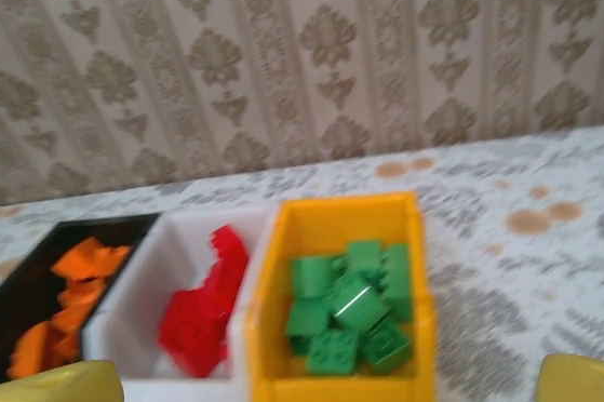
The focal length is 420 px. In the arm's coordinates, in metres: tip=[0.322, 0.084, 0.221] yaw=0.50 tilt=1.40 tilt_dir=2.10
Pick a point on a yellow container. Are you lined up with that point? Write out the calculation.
Yellow container: at (313, 227)
Going straight down, the gripper lands: below the picture
Gap right in the picture ≈ -0.036 m
Gap up in the picture ≈ 0.255 m
Picture right, in the arm's axes = (cos(yaw), sin(yaw)) = (cos(0.50), sin(0.50)) = (0.878, 0.479)
Picture up, in the arm's axes = (-sin(yaw), cos(yaw)) = (-0.479, 0.878)
Move = gap right * picture right + gap up * picture up = -0.036 * (0.878, 0.479) + 0.255 * (-0.479, 0.878) = (-0.154, 0.207) m
Target = tip + move = (0.322, 0.084) + (-0.154, 0.207) = (0.168, 0.291) m
Distance to move = sqrt((-0.154)^2 + 0.207^2) = 0.258 m
Lined up (within 0.02 m)? 0.258 >= 0.02, so no
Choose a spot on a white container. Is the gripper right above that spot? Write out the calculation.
White container: at (174, 257)
Going straight down, the gripper lands: below the picture
Gap right in the picture ≈ -0.173 m
Gap up in the picture ≈ 0.251 m
Picture right, in the arm's axes = (cos(yaw), sin(yaw)) = (cos(0.50), sin(0.50)) = (0.878, 0.479)
Picture up, in the arm's axes = (-sin(yaw), cos(yaw)) = (-0.479, 0.878)
Move = gap right * picture right + gap up * picture up = -0.173 * (0.878, 0.479) + 0.251 * (-0.479, 0.878) = (-0.272, 0.138) m
Target = tip + move = (0.322, 0.084) + (-0.272, 0.138) = (0.050, 0.222) m
Distance to move = sqrt((-0.272)^2 + 0.138^2) = 0.305 m
Lined up (within 0.02 m)? 0.305 >= 0.02, so no
